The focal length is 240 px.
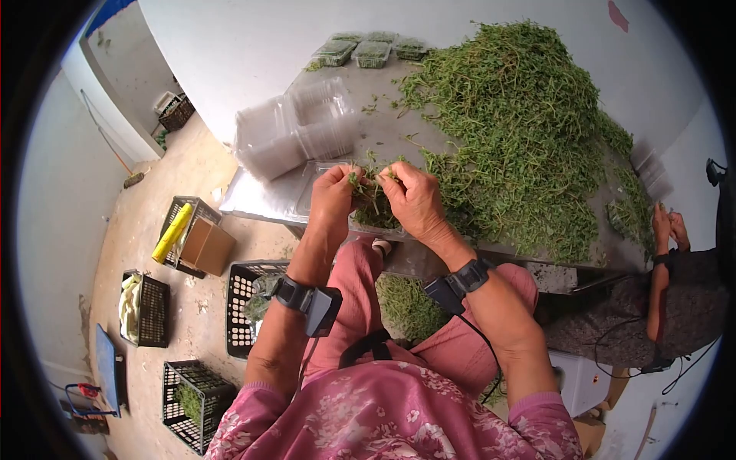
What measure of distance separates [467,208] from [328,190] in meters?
0.261

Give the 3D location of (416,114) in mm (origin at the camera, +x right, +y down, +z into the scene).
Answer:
(98, -302, 520)

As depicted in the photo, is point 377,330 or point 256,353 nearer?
point 256,353

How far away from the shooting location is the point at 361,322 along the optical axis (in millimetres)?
494

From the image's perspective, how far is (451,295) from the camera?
0.312 metres

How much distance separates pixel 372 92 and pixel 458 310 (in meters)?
0.574

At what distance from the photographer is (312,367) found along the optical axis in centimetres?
42.7

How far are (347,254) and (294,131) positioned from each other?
0.301 metres

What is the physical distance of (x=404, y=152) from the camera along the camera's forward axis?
0.473m

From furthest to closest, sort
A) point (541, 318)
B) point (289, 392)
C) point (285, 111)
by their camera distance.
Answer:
1. point (541, 318)
2. point (285, 111)
3. point (289, 392)

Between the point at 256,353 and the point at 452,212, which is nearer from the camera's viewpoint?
the point at 256,353

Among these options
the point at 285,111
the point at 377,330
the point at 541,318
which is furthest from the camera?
the point at 541,318

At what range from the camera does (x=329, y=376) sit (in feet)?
1.010

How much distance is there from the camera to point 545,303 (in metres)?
0.943

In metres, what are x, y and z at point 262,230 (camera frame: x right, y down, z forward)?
(-0.676, -0.040, 1.284)

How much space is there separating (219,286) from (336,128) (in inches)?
51.64

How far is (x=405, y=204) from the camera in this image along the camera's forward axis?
29.8cm

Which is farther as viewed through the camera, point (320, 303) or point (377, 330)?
point (377, 330)

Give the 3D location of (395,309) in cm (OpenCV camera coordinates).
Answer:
(9.3, 35.3, 110.5)

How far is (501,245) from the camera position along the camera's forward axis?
0.395 meters

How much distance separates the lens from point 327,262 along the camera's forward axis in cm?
30.9

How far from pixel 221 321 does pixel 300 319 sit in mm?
1211

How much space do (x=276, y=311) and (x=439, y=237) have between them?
23.6 cm
